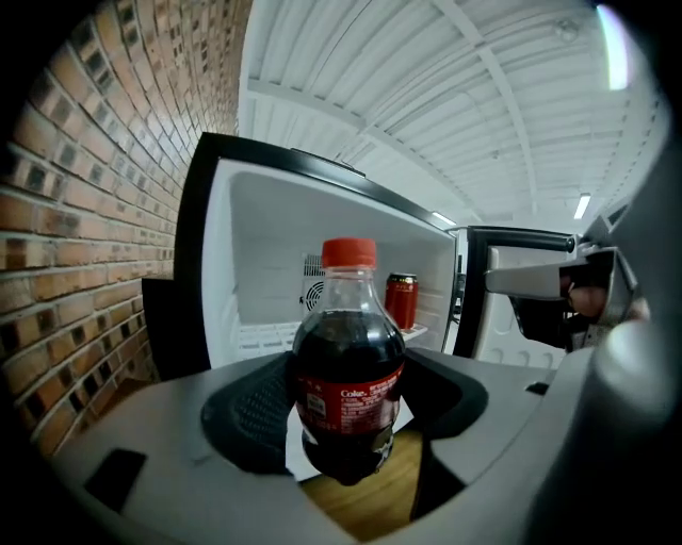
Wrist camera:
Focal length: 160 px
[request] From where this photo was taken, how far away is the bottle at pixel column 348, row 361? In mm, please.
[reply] 79
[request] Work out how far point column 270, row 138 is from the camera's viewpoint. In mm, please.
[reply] 1730
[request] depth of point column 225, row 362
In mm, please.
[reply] 103
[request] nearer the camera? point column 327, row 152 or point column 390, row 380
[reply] point column 390, row 380
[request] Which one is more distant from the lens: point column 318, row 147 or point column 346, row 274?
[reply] point column 318, row 147
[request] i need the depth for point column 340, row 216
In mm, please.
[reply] 191
